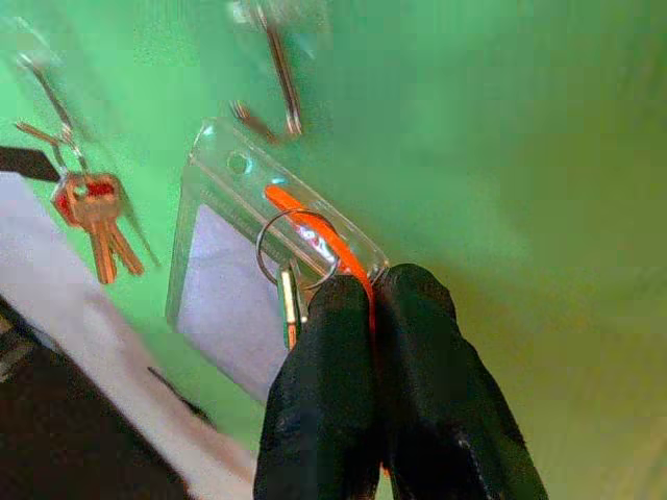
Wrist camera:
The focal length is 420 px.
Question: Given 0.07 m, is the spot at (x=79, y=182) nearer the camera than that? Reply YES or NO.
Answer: NO

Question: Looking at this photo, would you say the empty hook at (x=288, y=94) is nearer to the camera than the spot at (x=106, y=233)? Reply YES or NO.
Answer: YES

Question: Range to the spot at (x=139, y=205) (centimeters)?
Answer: The spot at (x=139, y=205) sits 18.5 cm from the camera.

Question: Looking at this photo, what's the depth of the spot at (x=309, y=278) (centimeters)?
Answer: The z-distance from the camera to the spot at (x=309, y=278) is 12.8 cm.

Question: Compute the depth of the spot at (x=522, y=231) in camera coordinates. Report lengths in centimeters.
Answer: The spot at (x=522, y=231) appears at a camera distance of 8.9 cm.

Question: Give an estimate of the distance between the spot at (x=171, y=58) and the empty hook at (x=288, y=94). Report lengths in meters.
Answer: A string stretched from the spot at (x=171, y=58) to the empty hook at (x=288, y=94) would measure 0.041 m.

